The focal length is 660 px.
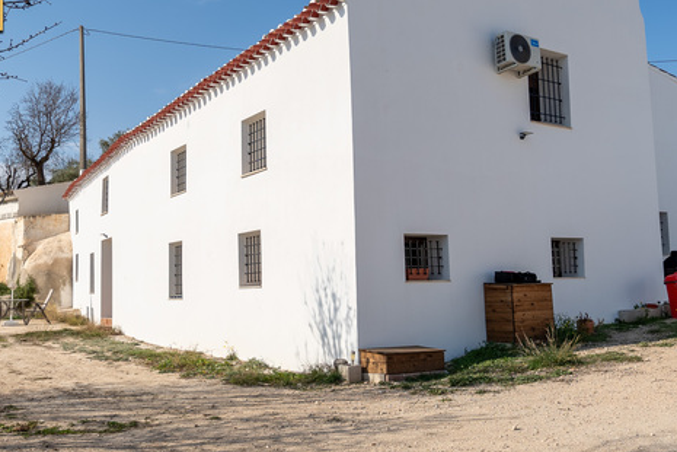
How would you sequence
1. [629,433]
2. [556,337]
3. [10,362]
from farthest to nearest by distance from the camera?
[10,362], [556,337], [629,433]

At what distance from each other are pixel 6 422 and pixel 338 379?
4.13 metres

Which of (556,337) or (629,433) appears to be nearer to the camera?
(629,433)

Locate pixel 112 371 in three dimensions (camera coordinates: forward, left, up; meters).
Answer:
(11.45, 3.84, -2.47)

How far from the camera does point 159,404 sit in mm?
8102

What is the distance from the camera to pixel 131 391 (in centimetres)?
919

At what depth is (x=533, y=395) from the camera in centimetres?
751

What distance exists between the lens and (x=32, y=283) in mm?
24417

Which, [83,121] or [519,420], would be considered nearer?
[519,420]

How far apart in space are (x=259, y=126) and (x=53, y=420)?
6.67 metres

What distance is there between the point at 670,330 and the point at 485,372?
437 centimetres

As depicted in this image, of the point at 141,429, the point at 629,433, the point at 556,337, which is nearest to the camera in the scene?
the point at 629,433

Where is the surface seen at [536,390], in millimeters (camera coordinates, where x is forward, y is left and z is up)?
(7823, -2351, -1943)

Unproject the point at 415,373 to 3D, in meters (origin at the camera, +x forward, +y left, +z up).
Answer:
(9.14, -1.07, -2.04)

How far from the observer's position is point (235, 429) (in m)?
6.59

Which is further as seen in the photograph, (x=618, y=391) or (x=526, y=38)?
(x=526, y=38)

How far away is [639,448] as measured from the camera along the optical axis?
513 cm

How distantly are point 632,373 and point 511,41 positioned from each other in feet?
18.7

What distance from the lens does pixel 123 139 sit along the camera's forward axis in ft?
58.7

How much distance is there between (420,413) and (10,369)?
25.7ft

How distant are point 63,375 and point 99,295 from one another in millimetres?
9777

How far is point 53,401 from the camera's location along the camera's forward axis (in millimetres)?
8414

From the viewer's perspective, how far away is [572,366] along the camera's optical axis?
9.00 metres
